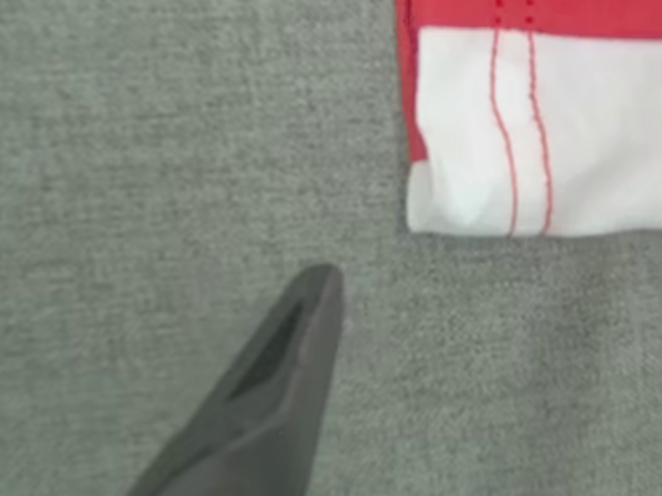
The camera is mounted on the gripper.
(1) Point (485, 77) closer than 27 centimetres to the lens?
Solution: yes
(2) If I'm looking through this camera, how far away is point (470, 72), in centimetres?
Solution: roughly 10.7 centimetres
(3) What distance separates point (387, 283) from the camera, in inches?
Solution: roughly 4.4 inches
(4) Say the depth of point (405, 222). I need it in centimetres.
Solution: roughly 11.0 centimetres
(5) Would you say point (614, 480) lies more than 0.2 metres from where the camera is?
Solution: no
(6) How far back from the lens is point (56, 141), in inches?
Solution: roughly 4.2 inches
